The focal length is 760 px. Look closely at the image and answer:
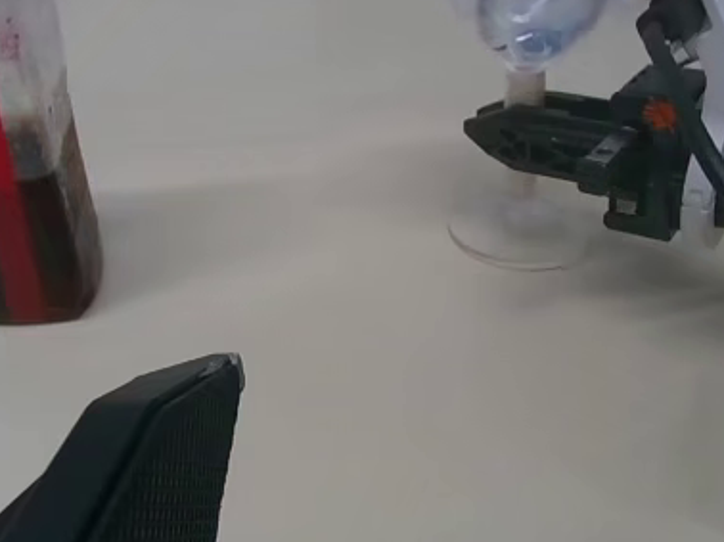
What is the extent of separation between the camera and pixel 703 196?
0.254 meters

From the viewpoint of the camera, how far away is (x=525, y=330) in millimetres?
313

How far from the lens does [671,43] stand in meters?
0.239

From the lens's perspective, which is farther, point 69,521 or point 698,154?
point 698,154

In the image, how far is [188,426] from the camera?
85 millimetres

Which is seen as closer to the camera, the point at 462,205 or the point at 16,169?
the point at 16,169

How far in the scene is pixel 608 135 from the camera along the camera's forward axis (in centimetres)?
28.2

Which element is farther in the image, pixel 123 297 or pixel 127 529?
pixel 123 297

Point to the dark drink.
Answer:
[10, 242]

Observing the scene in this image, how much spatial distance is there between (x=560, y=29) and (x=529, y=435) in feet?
0.486

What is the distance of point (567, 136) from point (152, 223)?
19.3cm

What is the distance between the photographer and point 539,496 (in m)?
0.245

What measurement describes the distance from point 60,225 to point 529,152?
18.3 centimetres

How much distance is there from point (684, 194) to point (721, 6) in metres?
0.064

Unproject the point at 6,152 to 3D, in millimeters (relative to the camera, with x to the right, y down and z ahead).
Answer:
(-116, -39, 263)

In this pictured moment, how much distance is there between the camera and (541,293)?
333 mm

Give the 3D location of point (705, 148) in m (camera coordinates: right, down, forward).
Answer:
(0.110, -0.040, 0.234)

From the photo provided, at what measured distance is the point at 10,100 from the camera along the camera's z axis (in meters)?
0.254
